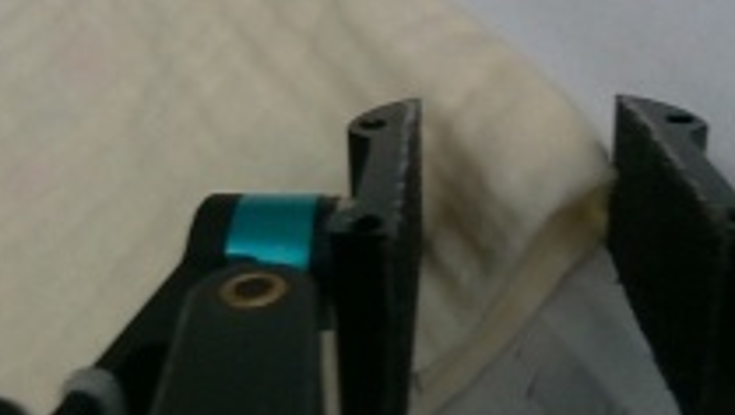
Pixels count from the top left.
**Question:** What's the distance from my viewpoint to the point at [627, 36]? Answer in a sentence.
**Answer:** The distance between the lens and the point at [627, 36] is 11.8 centimeters.

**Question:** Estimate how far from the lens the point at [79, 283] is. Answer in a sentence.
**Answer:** From where the picture was taken, the point at [79, 283] is about 12.9 centimeters away.

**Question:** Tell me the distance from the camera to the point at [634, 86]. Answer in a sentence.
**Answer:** In this image, the depth of the point at [634, 86] is roughly 11.5 centimeters.

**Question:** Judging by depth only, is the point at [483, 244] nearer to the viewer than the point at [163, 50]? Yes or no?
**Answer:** yes

